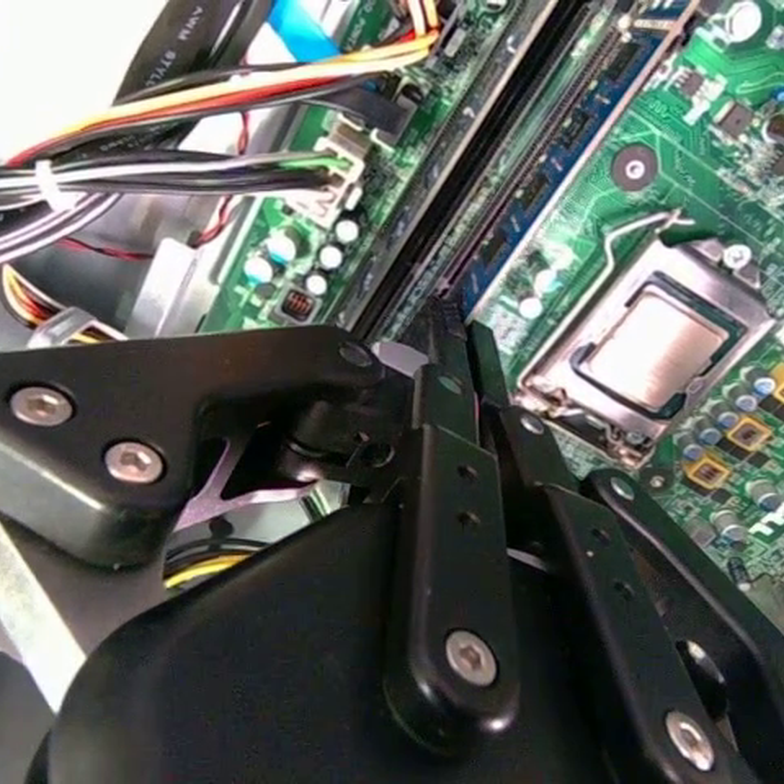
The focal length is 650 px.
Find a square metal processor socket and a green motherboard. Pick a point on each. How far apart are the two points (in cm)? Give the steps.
Square metal processor socket: pixel (660, 343), depth ~ 18.7 cm
Green motherboard: pixel (693, 281), depth ~ 17.8 cm
Difference in the image plane ~ 1.7 cm
Depth difference = 18.7 - 17.8 = 0.9 cm
Straight-line distance = sqrt(difference in the image plane**2 + depth difference**2) = sqrt(1.7**2 + 0.9**2) = 1.9 cm
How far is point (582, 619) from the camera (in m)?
0.082
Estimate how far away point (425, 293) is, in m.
0.186
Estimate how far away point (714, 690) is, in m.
0.096
